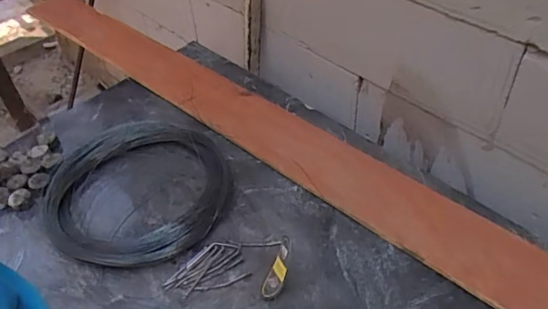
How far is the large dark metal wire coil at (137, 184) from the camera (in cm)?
81.5
